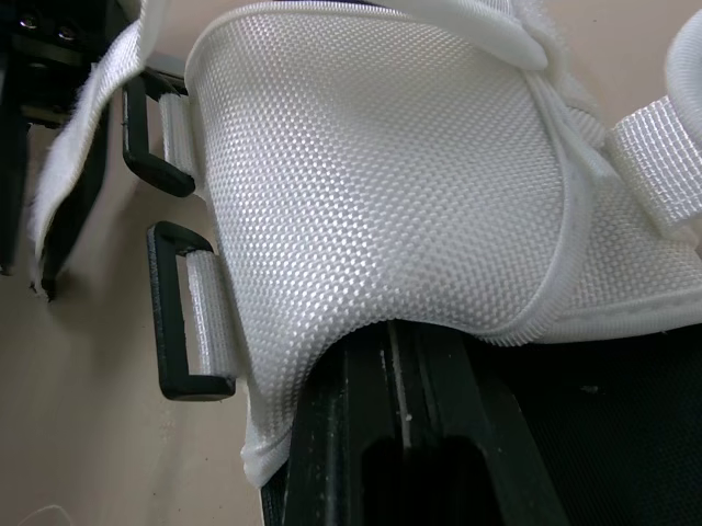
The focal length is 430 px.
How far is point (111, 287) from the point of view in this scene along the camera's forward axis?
0.165 metres

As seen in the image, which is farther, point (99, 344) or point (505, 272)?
point (99, 344)

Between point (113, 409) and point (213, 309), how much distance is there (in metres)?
0.089

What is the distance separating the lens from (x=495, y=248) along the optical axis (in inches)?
2.77

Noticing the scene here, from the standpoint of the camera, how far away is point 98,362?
153 millimetres

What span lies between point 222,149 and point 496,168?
54mm

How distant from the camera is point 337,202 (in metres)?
0.069

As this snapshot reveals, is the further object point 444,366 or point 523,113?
point 523,113

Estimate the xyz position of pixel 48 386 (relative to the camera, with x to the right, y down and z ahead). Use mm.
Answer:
(-108, 45, 154)

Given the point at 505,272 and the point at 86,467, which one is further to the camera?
the point at 86,467

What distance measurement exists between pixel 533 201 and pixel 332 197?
0.037 meters

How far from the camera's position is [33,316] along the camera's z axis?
0.170 m

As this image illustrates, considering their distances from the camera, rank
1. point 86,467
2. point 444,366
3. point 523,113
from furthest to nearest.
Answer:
point 86,467 > point 523,113 > point 444,366

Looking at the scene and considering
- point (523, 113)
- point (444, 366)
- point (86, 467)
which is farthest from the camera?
point (86, 467)

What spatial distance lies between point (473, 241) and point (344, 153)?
0.026 m

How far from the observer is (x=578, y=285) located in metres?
0.078

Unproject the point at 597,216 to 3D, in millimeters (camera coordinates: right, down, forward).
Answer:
(48, -9, 83)

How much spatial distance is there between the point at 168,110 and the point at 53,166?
2.45 inches

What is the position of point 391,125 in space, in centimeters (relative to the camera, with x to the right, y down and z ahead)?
(0.8, -2.5, 7.9)

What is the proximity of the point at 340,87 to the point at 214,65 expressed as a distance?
1.25 inches

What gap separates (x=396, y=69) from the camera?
0.087 meters

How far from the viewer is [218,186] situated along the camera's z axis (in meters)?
0.088

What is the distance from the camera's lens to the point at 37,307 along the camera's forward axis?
171 mm
